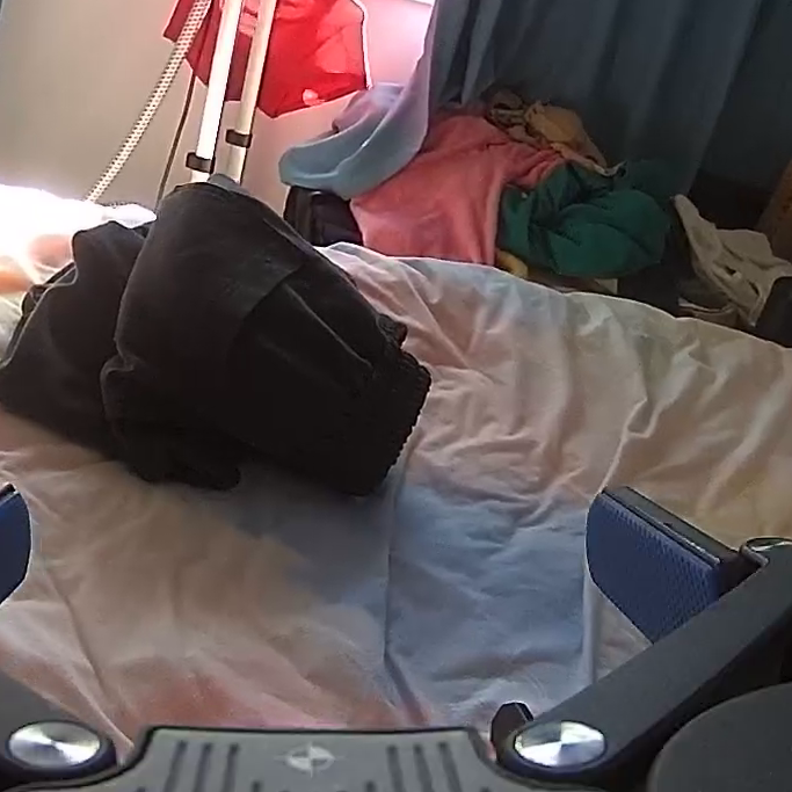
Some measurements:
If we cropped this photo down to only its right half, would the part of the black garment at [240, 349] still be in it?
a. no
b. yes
a. no
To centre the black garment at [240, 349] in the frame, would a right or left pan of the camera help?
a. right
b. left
b. left
